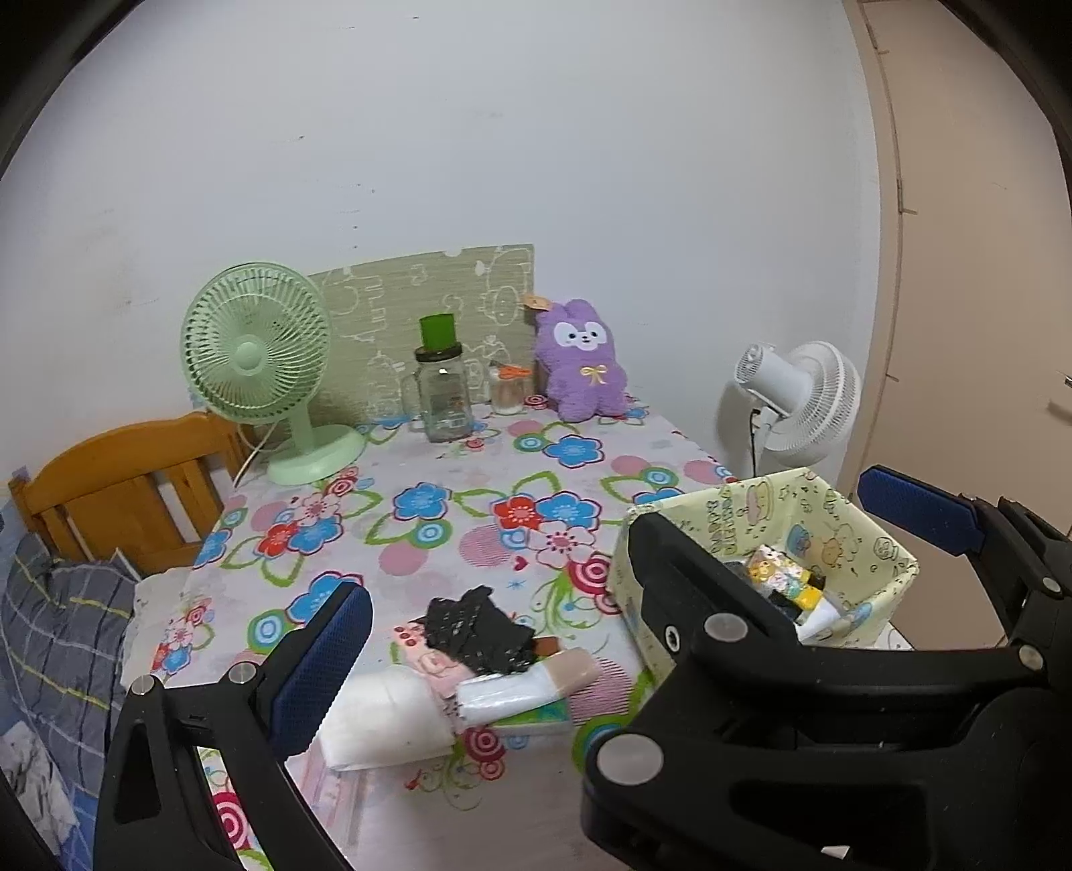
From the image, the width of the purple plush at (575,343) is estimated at 0.12 meters.
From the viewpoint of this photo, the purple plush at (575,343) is 0.65 meters away.
